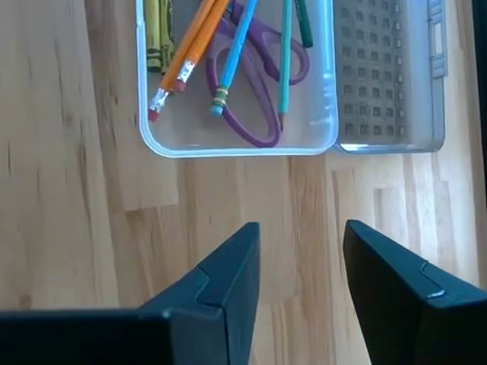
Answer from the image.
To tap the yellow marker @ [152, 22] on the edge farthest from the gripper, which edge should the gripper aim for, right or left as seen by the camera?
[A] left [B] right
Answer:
A
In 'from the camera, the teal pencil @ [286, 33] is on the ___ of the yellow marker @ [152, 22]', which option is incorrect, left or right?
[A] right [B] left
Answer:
B
